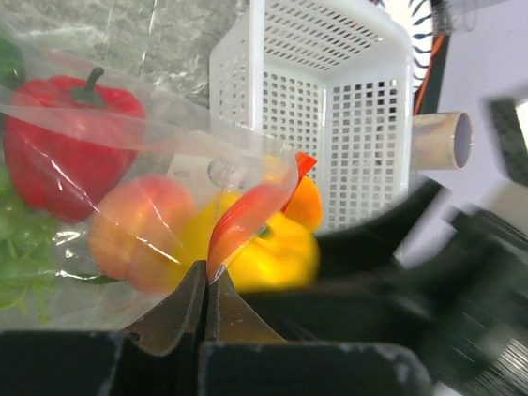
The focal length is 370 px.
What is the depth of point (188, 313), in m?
0.09
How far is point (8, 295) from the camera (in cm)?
25.7
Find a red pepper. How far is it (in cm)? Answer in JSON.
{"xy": [64, 169], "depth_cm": 22.4}
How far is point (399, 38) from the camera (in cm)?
39.1
